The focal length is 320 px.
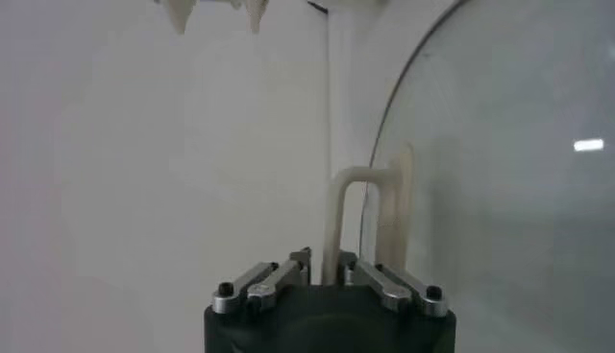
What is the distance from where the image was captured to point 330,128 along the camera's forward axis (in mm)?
563

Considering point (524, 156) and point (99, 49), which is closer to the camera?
point (524, 156)

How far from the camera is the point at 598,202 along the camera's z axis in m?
0.12

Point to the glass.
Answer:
(501, 193)

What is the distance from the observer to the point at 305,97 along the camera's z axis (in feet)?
1.86

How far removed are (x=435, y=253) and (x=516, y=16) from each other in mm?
153

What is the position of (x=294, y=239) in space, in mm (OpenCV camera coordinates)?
(-26, 108, 557)

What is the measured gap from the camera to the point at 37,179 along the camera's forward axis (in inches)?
20.53

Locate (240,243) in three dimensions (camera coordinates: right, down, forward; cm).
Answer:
(-11.9, 11.3, 54.9)

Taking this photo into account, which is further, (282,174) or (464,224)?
(282,174)

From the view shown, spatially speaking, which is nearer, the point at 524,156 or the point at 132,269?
the point at 524,156

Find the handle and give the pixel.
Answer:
(357, 174)

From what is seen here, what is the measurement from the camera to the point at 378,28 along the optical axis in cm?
32.2

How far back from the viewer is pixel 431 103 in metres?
0.23

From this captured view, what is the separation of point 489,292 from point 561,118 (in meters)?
0.10

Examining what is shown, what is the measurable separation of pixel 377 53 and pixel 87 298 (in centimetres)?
58.6

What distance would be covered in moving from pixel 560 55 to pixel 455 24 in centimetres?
8.3

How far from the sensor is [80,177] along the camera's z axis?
52.8 centimetres

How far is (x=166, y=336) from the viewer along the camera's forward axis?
1.747ft
